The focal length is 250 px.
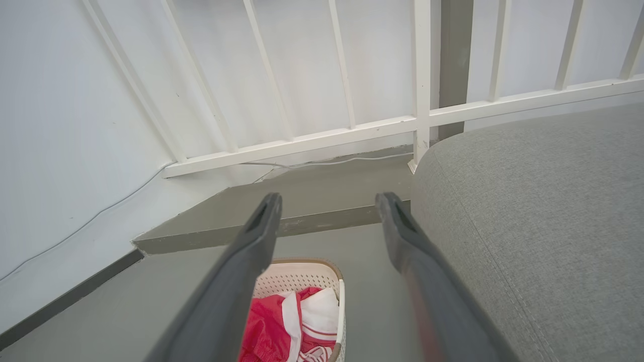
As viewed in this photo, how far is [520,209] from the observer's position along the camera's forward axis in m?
0.27

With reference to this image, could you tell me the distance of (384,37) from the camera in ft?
2.46

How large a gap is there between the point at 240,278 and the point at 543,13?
97.8 centimetres

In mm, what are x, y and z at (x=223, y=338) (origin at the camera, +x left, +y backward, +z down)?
(25, -60, 39)

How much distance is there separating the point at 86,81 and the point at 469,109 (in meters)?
1.09

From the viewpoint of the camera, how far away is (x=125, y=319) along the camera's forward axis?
682mm

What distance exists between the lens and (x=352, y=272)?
640 millimetres

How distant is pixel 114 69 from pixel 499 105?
1116 millimetres

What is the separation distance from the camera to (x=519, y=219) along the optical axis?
26.4cm

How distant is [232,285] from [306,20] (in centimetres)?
79.7

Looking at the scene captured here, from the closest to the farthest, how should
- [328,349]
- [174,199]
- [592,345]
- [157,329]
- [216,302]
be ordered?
[216,302] < [592,345] < [328,349] < [157,329] < [174,199]

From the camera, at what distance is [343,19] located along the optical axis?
72.0cm

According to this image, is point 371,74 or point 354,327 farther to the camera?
point 371,74

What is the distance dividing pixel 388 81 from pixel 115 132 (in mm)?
878

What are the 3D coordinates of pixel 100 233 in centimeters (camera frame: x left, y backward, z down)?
(73.1, -78.6, 17.5)

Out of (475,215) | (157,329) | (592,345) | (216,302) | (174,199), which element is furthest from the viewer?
(174,199)

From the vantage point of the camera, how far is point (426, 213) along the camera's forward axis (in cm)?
40.1

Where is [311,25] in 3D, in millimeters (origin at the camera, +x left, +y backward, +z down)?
(30, -705, -447)

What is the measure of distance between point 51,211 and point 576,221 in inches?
44.92

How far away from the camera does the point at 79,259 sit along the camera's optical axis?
2.523 ft

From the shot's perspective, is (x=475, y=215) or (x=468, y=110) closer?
(x=475, y=215)

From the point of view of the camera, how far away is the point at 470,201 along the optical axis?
321 mm

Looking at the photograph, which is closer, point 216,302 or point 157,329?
point 216,302
